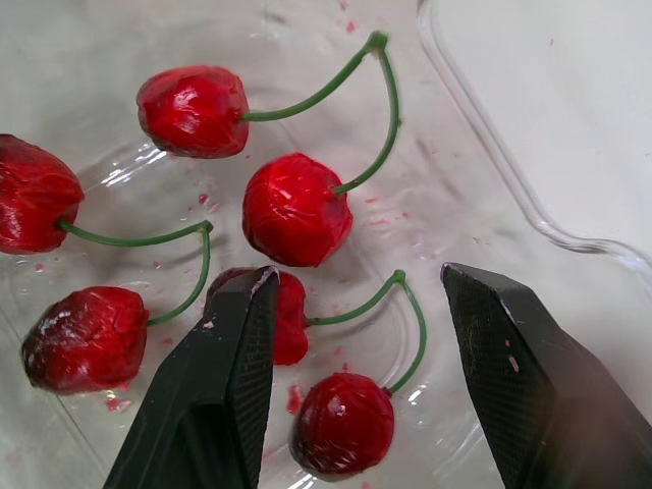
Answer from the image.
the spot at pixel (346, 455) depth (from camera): 0.108 m
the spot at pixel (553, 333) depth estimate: 0.068 m
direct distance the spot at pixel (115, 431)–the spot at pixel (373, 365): 0.081 m
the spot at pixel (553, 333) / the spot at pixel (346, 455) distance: 0.067 m
